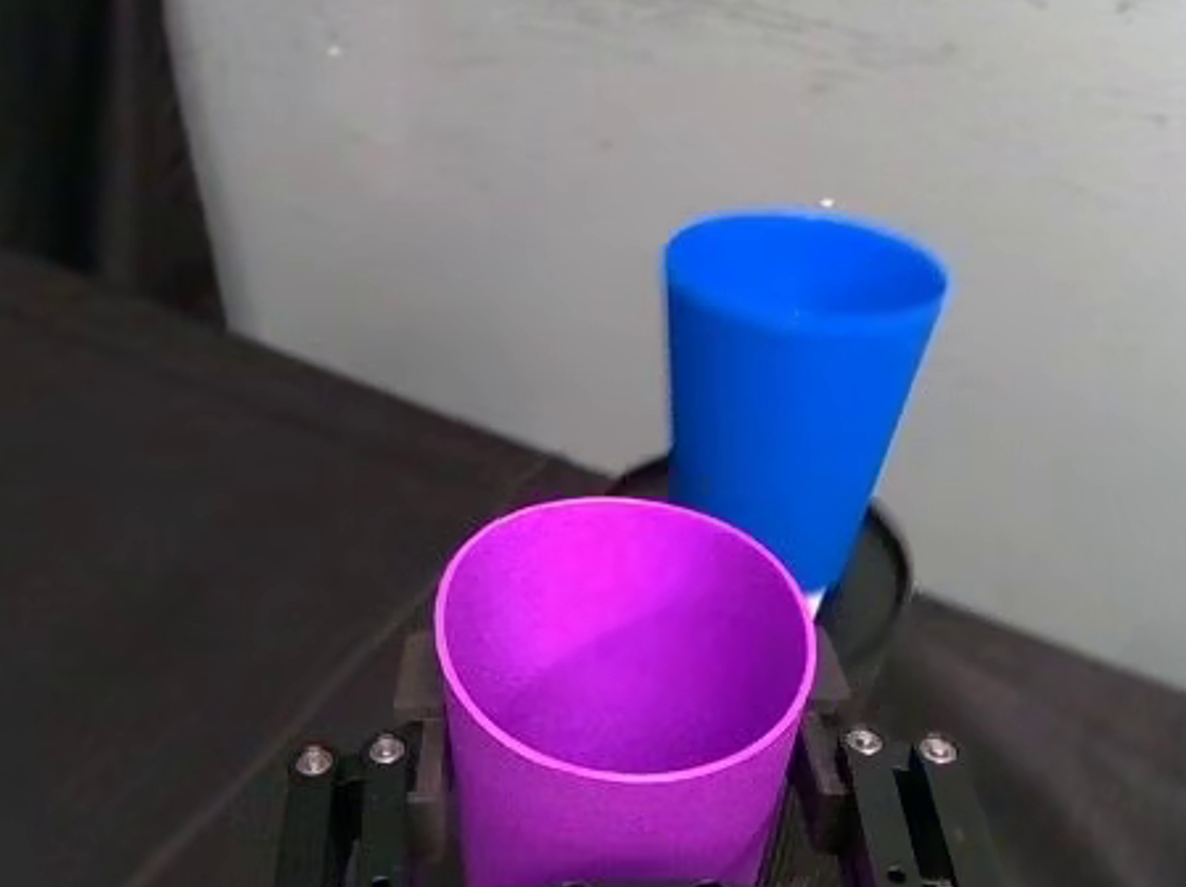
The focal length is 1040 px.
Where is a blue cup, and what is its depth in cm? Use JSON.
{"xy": [796, 384], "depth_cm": 21.5}
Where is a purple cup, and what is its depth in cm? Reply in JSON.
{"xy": [619, 695], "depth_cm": 16.7}
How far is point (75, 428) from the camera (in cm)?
47.3
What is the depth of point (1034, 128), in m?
0.548
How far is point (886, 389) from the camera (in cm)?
22.3
